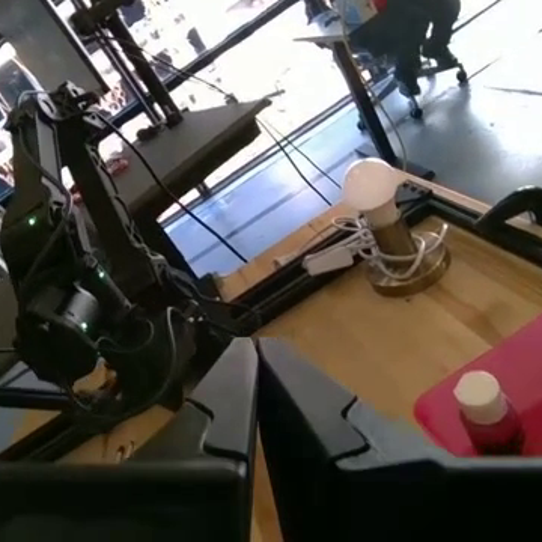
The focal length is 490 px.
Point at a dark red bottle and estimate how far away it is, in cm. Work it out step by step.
Location: (488, 414)
Edges: (464, 427), (510, 405)
Size in pixels = sqrt((510 - 464)^2 + (427 - 405)^2) = 51 px
Real size: about 3.1 cm
Distance = focal length * real size / size in pixels = 490 * 3.1 / 51 = 29.8 cm
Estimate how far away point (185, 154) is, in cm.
101.4
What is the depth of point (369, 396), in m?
0.475
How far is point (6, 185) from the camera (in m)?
3.361
